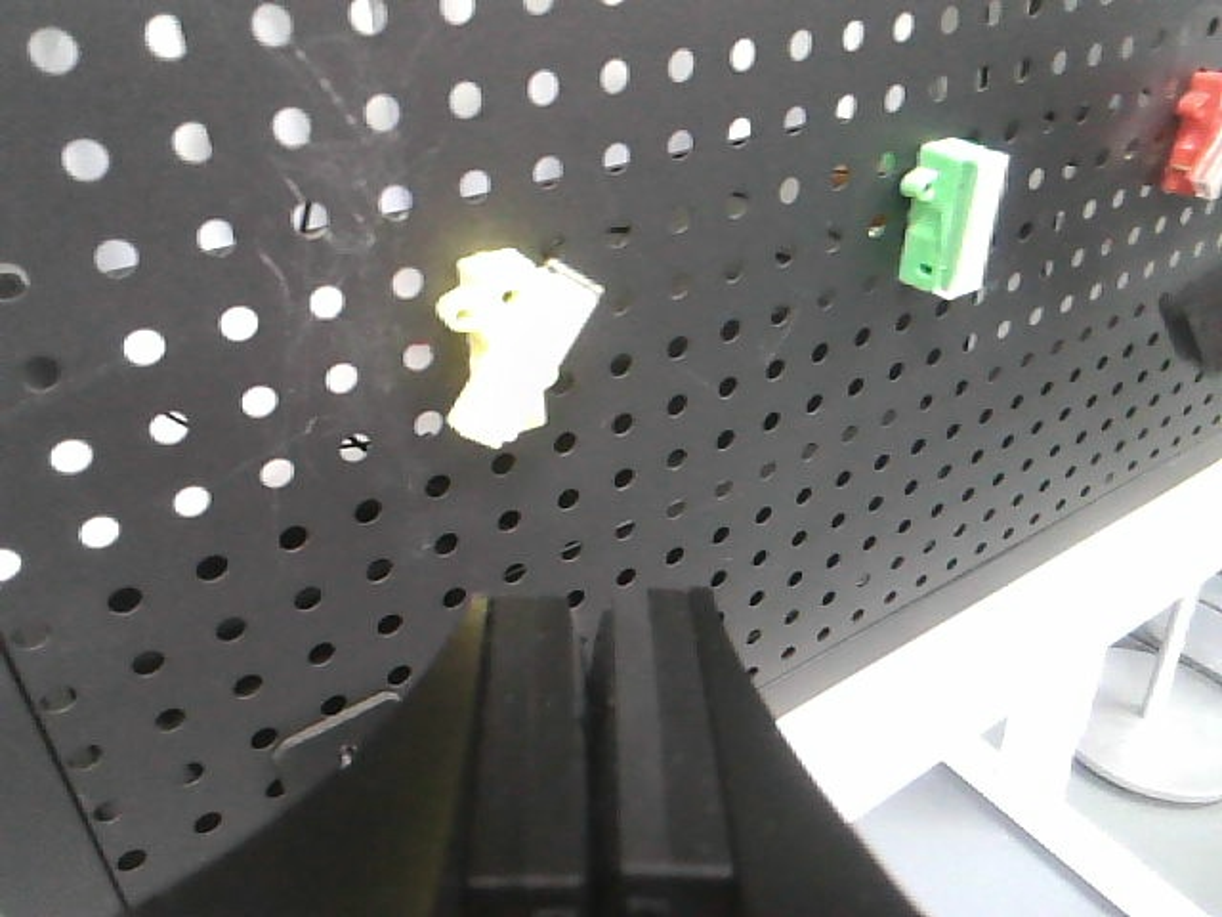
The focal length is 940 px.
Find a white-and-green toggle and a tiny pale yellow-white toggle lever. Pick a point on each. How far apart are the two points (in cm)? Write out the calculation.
White-and-green toggle: pixel (949, 216), depth ~ 23.7 cm
Tiny pale yellow-white toggle lever: pixel (512, 344), depth ~ 18.6 cm
Difference across the image ~ 11.1 cm
Depth difference = 23.7 - 18.6 = 5.1 cm
Distance = sqrt(difference across the image**2 + depth difference**2) = sqrt(11.1**2 + 5.1**2) = 12.2 cm
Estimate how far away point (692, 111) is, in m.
0.20
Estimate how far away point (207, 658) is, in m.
0.19
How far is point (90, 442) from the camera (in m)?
0.17
